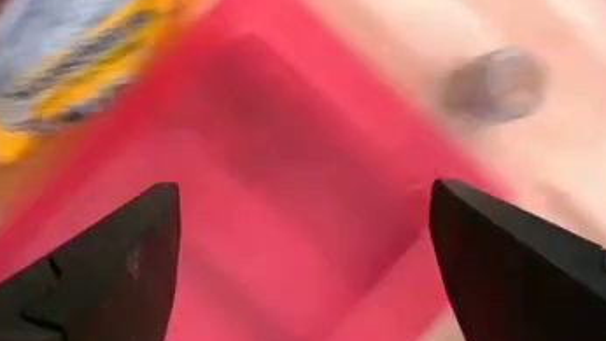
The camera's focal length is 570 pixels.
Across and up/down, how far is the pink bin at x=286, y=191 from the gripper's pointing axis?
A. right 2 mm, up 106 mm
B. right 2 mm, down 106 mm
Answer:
B
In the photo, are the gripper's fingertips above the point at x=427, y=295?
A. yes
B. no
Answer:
A
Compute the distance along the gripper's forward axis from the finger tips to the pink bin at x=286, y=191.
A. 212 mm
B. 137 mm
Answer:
A
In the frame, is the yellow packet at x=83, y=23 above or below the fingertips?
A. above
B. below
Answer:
A
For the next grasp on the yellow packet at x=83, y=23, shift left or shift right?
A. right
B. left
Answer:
B
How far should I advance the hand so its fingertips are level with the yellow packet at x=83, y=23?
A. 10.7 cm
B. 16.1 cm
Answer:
B
